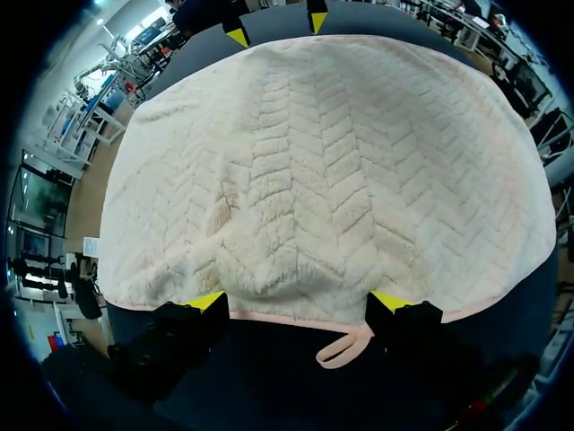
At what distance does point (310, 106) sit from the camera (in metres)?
0.14

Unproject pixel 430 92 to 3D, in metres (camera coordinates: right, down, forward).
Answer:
(0.146, -0.140, 0.128)

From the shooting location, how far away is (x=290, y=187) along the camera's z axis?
0.12 meters

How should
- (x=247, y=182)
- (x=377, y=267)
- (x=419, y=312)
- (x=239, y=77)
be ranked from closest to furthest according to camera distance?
(x=419, y=312)
(x=377, y=267)
(x=247, y=182)
(x=239, y=77)

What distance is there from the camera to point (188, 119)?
15.9cm

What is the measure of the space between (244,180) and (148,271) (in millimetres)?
118

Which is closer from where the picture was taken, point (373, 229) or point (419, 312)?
point (419, 312)

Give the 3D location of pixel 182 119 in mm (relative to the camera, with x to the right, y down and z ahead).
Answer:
(-124, -114, 161)

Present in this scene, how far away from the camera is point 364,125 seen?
0.419 ft

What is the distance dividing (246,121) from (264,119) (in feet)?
0.05

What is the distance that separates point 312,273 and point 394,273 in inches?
2.03

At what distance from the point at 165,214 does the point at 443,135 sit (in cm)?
25.5

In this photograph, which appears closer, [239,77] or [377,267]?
[377,267]

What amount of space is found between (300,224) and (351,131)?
0.08 m

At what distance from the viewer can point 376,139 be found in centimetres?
12.4

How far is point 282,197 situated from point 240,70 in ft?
0.59

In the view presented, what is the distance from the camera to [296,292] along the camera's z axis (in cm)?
10.9

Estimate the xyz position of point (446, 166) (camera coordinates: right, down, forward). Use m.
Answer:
(0.122, -0.045, 0.112)

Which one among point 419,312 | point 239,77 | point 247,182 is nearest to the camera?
point 419,312

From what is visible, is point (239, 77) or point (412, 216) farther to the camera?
point (239, 77)

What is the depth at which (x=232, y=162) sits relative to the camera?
133 millimetres

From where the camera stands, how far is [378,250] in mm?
108

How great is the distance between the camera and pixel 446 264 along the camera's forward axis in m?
0.10
